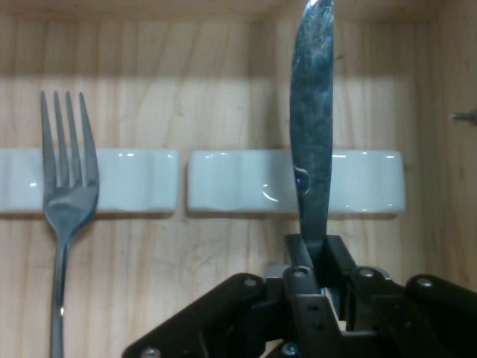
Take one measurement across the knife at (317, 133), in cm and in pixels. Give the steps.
True span ≈ 1.6 cm
Opposite edges: (290, 133), (332, 133)
Apparent span = 332 - 290 = 42 px
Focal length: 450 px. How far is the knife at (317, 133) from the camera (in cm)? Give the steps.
Depth = focal length · true span / apparent span = 450 · 1.6 / 42 = 17.1 cm
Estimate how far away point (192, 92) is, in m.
0.26
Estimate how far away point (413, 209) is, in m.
0.24
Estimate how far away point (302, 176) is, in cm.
17.8
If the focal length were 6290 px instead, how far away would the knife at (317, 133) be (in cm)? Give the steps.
Depth = focal length · true span / apparent span = 6290 · 1.6 / 42 = 239.6 cm
